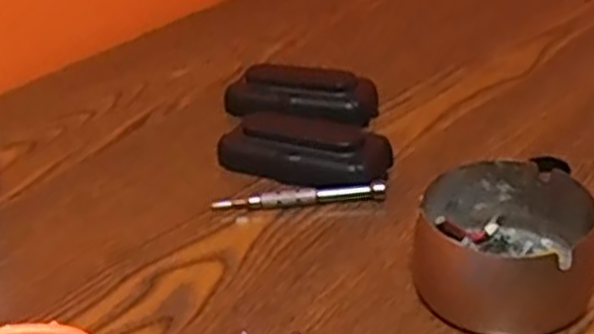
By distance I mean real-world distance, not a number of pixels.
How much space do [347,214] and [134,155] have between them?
0.165 metres

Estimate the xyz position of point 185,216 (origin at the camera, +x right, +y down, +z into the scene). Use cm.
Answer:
(-6.8, 3.0, 48.3)

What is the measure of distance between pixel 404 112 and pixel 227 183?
0.146 metres

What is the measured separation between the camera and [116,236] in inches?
18.64

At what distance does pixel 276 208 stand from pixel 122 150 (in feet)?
0.470

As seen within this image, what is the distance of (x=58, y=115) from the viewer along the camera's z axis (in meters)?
0.615

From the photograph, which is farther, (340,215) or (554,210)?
(340,215)

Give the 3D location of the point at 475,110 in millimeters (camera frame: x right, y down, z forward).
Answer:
(128, -40, 570)

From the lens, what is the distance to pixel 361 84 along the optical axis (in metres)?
0.572

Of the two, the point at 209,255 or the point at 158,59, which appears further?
the point at 158,59

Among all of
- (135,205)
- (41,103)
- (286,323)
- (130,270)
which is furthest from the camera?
(41,103)

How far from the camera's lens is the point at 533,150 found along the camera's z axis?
52.0 cm

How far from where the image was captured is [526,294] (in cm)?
35.4

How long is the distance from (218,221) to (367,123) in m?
0.145

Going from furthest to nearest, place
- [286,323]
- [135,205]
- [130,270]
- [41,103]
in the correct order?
[41,103], [135,205], [130,270], [286,323]

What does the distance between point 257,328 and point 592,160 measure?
0.254m

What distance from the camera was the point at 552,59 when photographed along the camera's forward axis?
0.616 metres

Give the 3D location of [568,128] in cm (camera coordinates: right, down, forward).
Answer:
(18.3, -2.6, 53.5)

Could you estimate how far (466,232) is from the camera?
43.0 cm

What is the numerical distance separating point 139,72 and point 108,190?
18.3 centimetres

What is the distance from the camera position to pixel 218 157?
0.529 metres

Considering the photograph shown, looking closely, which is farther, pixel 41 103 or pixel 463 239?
pixel 41 103

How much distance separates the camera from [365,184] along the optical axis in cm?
47.9
